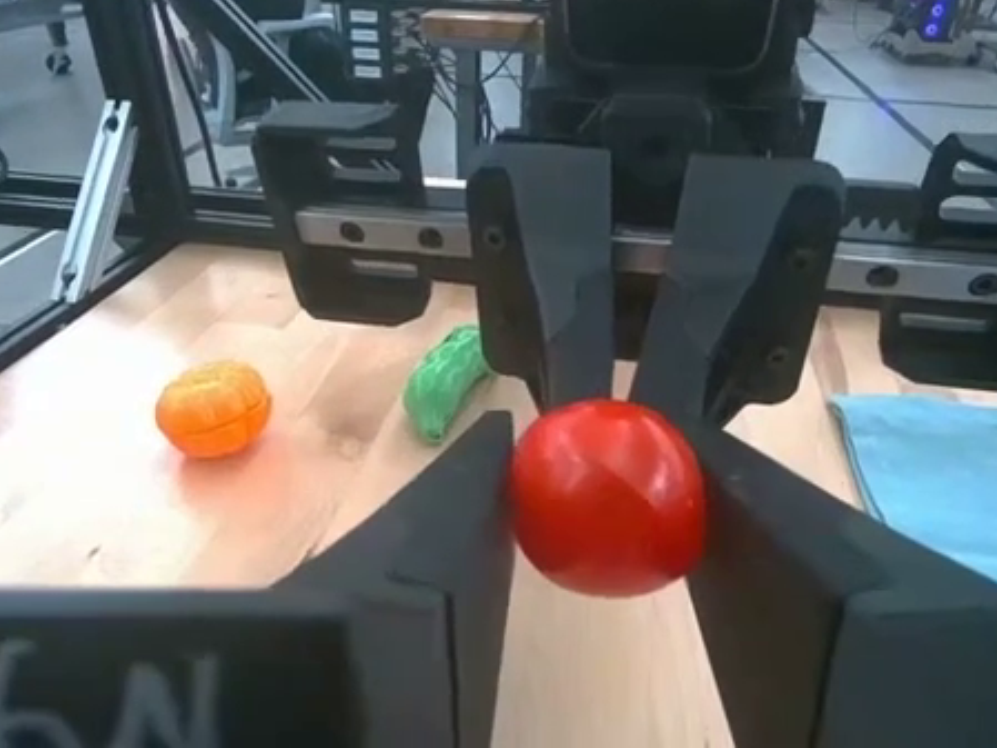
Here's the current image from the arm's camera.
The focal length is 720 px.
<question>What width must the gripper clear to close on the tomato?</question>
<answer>2.4 centimetres.</answer>
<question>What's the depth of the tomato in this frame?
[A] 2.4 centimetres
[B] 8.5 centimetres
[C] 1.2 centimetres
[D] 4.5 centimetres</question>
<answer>B</answer>
